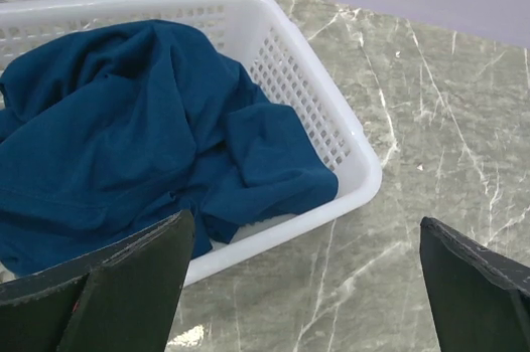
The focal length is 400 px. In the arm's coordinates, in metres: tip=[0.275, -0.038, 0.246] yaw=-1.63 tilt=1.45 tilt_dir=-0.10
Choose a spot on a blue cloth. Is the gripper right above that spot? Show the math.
Blue cloth: pixel (133, 125)
Where the gripper would land: (232, 335)
Offset right in the image ≈ -0.108 m
Offset up in the image ≈ 0.141 m
Image right, in the arm's axes = (cos(yaw), sin(yaw)) = (cos(-1.63), sin(-1.63)) = (-0.059, -0.998)
Image up, in the arm's axes = (-sin(yaw), cos(yaw)) = (0.998, -0.059)
Move = offset right · image right + offset up · image up = -0.108 · (-0.059, -0.998) + 0.141 · (0.998, -0.059) = (0.147, 0.099) m
Goal = tip + move = (0.275, -0.038) + (0.147, 0.099) = (0.422, 0.061) m
Distance to move = √(0.147² + 0.099²) = 0.177 m
Lined up (within 0.02 m)? 0.177 ≥ 0.02, so no
